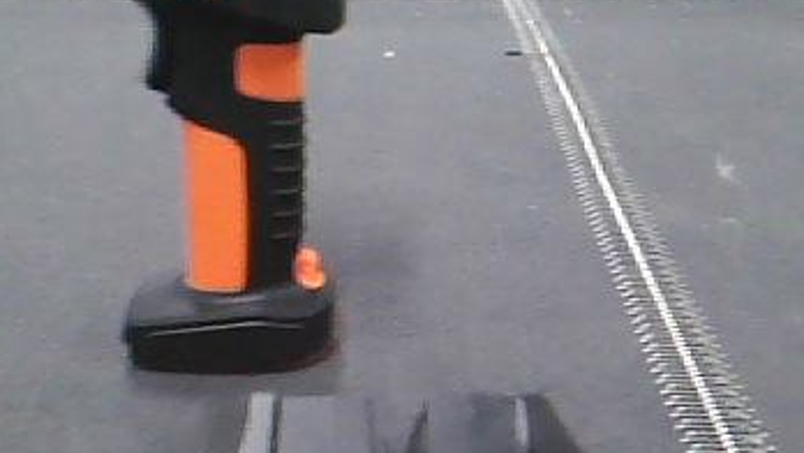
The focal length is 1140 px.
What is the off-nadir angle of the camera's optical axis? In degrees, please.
approx. 65 degrees

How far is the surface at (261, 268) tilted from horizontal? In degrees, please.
approx. 80 degrees

